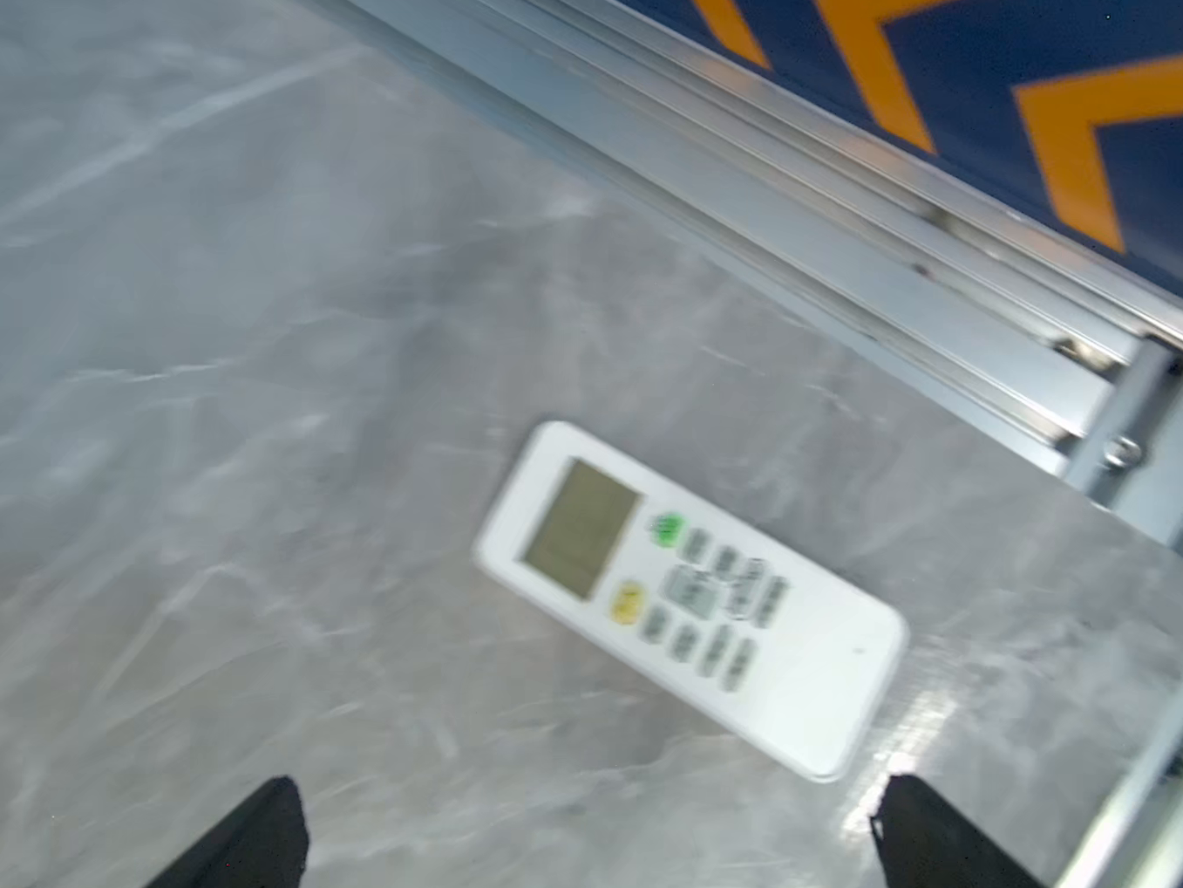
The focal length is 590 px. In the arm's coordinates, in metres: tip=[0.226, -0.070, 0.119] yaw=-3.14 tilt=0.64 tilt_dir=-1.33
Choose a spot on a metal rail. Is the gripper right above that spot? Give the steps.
Metal rail: pixel (858, 235)
Going straight down, the gripper lands at: (639, 681)
Offset right in the picture ≈ 0.086 m
Offset up in the picture ≈ 0.155 m
Picture right, in the arm's axes = (cos(yaw), sin(yaw)) = (cos(-3.14), sin(-3.14)) = (-1.000, -0.002)
Picture up, in the arm's axes = (-sin(yaw), cos(yaw)) = (0.002, -1.000)
Move = offset right × picture right + offset up × picture up = 0.086 × (-1.000, -0.002) + 0.155 × (0.002, -1.000) = (-0.086, -0.155) m
Target = tip + move = (0.226, -0.070) + (-0.086, -0.155) = (0.140, -0.225) m
Distance to move = √((-0.086)² + (-0.155)²) = 0.177 m
Lined up (within 0.02 m)? 0.177 ≥ 0.02, so no
